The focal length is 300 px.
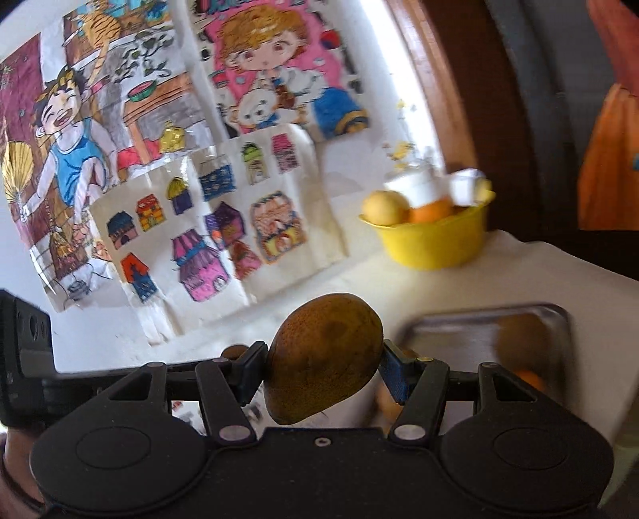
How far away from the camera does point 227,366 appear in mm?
97

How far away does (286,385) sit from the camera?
0.109 meters

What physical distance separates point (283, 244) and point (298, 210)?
0.061 metres

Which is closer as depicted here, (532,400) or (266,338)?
(532,400)

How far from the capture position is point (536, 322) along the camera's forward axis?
8.35 inches

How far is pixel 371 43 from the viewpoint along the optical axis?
1.427 feet

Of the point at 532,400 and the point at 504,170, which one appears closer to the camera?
the point at 532,400

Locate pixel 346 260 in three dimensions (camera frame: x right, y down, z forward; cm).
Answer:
(4.2, -2.7, 54.8)

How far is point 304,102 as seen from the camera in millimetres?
435

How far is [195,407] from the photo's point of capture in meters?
0.342

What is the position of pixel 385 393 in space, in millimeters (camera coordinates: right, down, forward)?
(53, 100, 237)

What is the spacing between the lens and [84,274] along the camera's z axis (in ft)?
1.195

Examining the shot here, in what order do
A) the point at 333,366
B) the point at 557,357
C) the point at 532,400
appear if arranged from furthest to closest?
the point at 557,357
the point at 333,366
the point at 532,400

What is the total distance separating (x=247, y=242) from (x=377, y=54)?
0.428m

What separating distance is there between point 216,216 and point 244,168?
8.6cm

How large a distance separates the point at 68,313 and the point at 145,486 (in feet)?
1.682

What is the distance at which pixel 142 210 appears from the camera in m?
0.374
